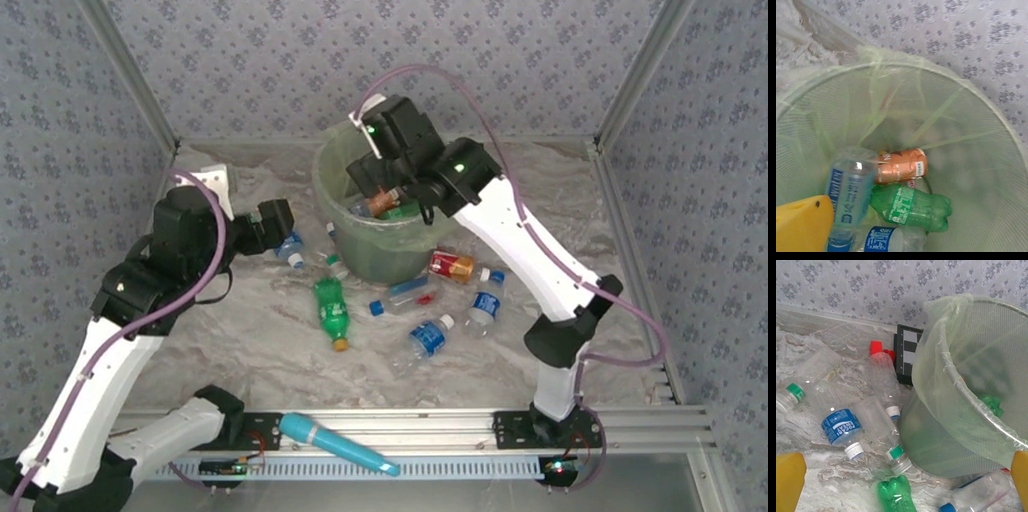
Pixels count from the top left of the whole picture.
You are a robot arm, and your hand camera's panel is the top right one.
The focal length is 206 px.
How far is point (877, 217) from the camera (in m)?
0.353
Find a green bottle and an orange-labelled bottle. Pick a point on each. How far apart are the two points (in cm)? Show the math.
Green bottle: pixel (912, 207), depth ≈ 32.7 cm
Orange-labelled bottle: pixel (900, 165), depth ≈ 35.4 cm
Gap in the image plane ≈ 6.6 cm
Depth gap = 35.4 - 32.7 = 2.7 cm
Distance = sqrt(gap in the image plane^2 + depth gap^2) = sqrt(6.6^2 + 2.7^2) = 7.1 cm
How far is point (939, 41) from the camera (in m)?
0.513
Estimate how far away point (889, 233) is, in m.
0.324
